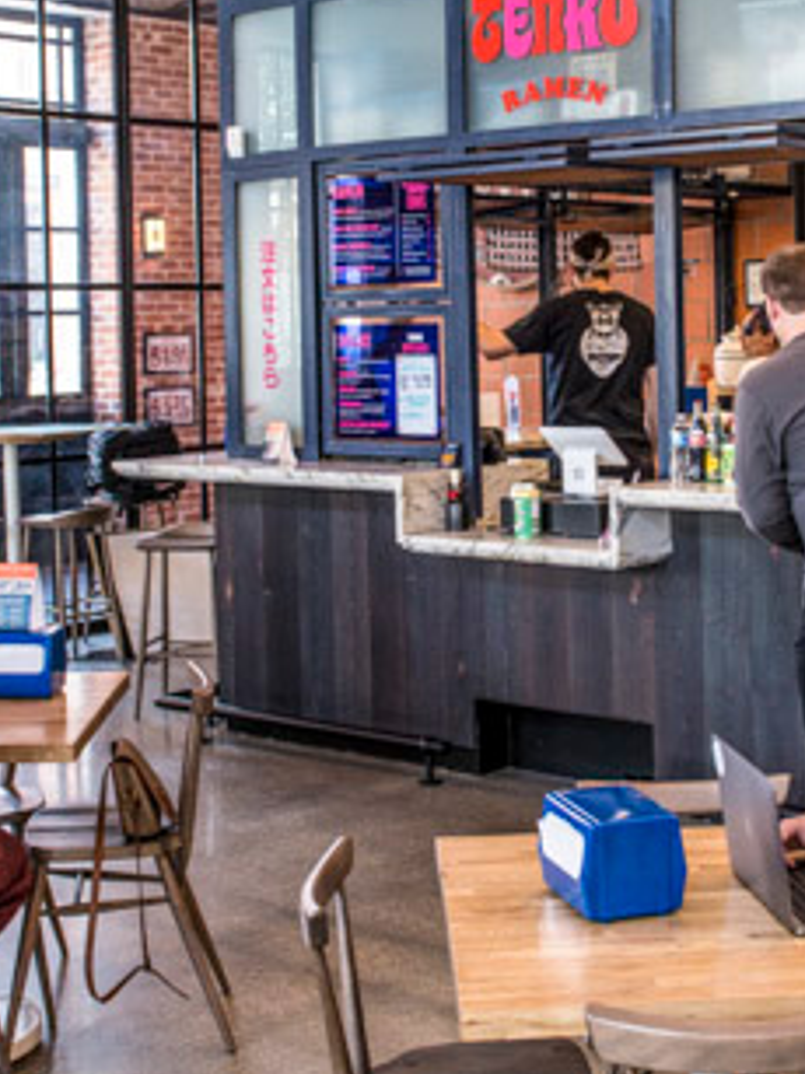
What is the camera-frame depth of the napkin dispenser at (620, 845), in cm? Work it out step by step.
Opposite edges: (537, 855), (685, 856)
Actual span across the line of sight ≈ 21.9 cm
Span in the image = sqrt((685 - 537)^2 + (856 - 855)^2) = 148 px
Focal length ≈ 2050 px
Depth = focal length * actual span / span in the image = 2050 * 21.9 / 148 = 303.3 cm
